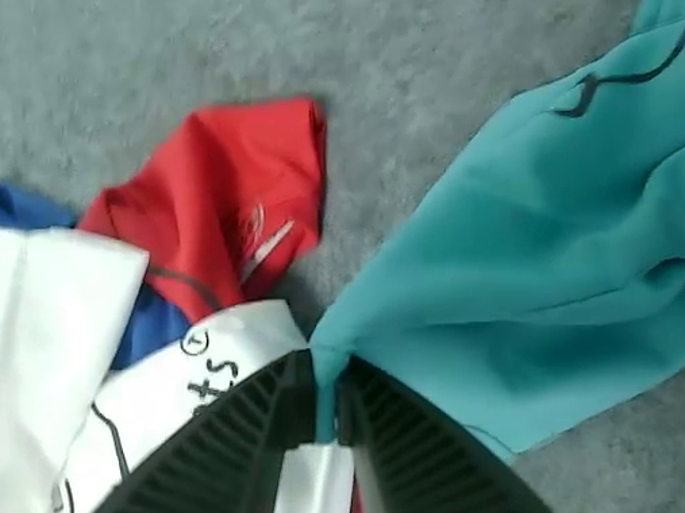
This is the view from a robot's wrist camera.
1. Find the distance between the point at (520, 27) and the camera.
about 27.8 cm
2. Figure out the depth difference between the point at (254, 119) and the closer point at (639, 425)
about 4.2 cm
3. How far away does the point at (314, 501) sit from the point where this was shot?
about 24.6 cm
